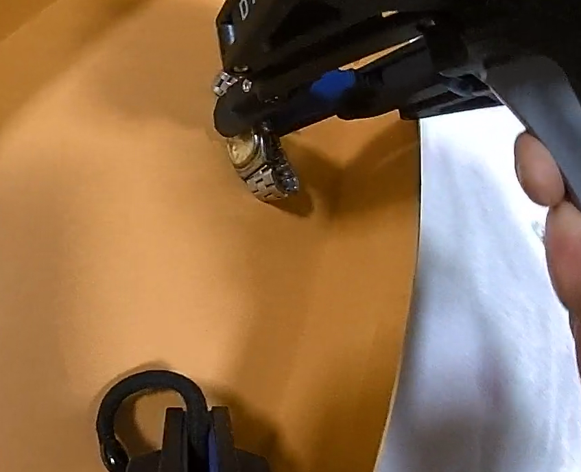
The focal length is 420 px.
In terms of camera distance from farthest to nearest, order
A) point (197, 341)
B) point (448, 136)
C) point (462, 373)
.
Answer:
point (448, 136) > point (462, 373) > point (197, 341)

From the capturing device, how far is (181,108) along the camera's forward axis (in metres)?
0.197

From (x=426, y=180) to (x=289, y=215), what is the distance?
0.372 feet

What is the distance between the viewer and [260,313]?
0.160 meters

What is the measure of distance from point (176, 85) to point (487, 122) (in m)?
0.347

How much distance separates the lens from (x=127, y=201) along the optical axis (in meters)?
0.157

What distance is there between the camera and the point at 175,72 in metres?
0.209

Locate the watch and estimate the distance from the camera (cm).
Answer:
(259, 167), 18.1 cm

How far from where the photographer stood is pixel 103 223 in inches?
5.83

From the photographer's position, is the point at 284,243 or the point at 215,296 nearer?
the point at 215,296

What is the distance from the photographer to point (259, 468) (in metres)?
0.087

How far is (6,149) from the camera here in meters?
0.144

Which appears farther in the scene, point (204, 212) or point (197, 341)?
point (204, 212)

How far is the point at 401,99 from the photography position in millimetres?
148

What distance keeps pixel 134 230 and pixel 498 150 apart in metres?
0.368

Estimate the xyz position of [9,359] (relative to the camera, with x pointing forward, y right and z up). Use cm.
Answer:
(10.9, -9.0, -3.8)

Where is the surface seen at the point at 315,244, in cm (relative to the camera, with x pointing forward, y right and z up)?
(18.9, 1.1, -0.4)

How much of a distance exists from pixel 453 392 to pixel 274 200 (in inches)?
4.87
